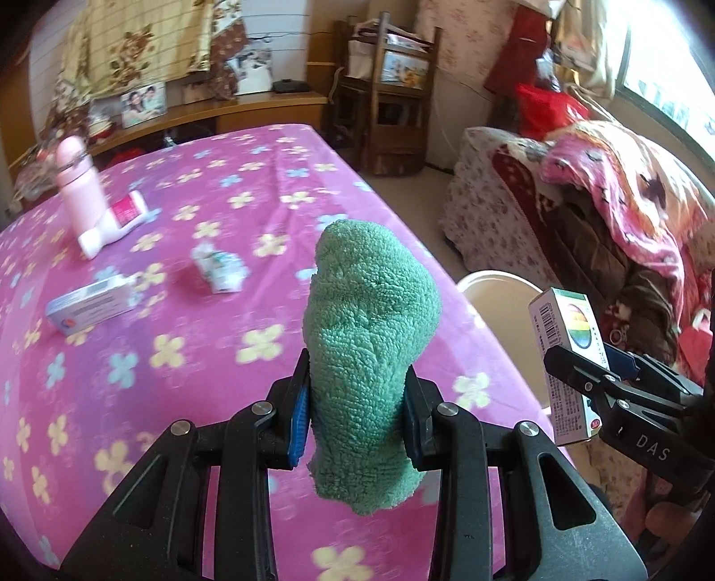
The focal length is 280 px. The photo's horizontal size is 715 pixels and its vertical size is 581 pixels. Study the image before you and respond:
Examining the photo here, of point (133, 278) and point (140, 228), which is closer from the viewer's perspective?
point (133, 278)

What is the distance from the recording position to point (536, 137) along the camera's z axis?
695mm

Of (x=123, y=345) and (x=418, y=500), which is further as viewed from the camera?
(x=123, y=345)

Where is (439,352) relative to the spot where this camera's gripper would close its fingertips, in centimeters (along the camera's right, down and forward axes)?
(7.6, 1.9, 10.1)

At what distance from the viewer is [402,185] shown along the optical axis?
1355 mm

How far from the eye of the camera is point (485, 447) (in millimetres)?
63

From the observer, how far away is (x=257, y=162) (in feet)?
1.445

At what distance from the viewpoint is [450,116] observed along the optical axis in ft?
4.219

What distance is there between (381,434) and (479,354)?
0.185 meters

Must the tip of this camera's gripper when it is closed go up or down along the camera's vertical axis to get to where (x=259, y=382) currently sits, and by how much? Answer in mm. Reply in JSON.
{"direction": "down", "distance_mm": 35}

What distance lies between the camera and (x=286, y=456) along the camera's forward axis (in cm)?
6.2

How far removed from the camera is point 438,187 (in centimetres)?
140.1

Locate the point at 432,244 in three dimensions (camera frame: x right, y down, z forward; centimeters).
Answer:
(30.9, -18.8, 104.9)

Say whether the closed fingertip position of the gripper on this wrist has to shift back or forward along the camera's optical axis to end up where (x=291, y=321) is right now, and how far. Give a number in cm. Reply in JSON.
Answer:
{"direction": "forward", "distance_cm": 10.4}

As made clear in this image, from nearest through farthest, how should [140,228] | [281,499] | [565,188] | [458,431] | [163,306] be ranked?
[458,431] < [281,499] < [163,306] < [140,228] < [565,188]

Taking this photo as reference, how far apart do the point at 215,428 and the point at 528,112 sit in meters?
1.156

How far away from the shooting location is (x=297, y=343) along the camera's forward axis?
0.222 meters

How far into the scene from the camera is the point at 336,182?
1.336 feet

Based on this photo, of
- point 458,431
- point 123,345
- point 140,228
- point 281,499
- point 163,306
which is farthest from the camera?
point 140,228

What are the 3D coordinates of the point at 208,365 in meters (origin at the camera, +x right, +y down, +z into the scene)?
(-0.118, 0.059, 0.196)

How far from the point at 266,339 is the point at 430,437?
0.178 m

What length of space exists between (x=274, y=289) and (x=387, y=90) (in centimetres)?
131.3

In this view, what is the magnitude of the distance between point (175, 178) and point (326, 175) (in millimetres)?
280

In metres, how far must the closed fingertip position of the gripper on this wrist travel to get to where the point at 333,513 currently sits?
0.112

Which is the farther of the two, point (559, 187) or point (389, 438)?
point (559, 187)

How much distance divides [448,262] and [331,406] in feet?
3.227

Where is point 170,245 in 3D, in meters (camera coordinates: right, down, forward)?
(-0.224, -0.057, 0.280)
